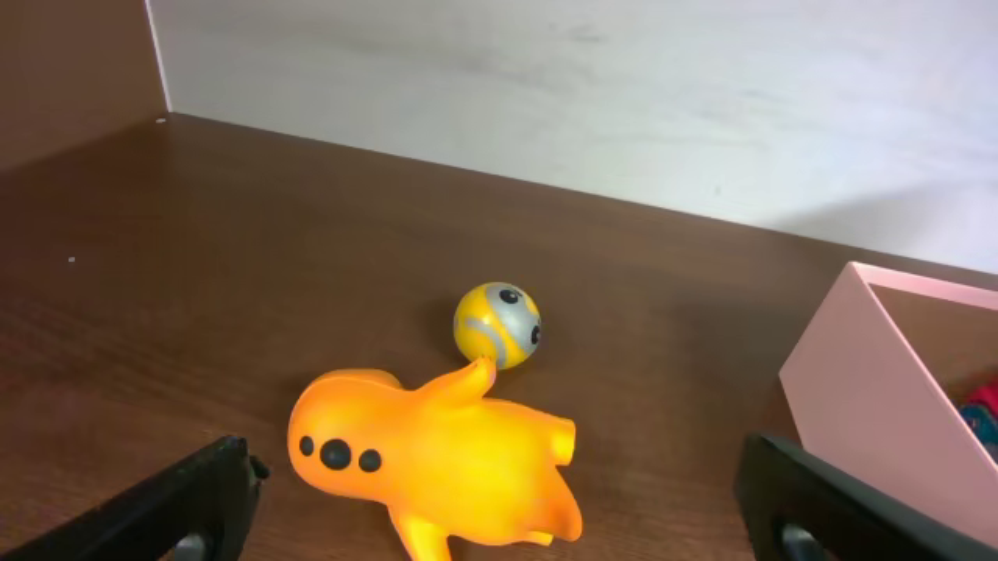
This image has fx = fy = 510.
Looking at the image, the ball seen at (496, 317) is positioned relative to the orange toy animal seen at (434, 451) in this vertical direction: up.
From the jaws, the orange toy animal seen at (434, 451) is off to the left as seen in the photo.
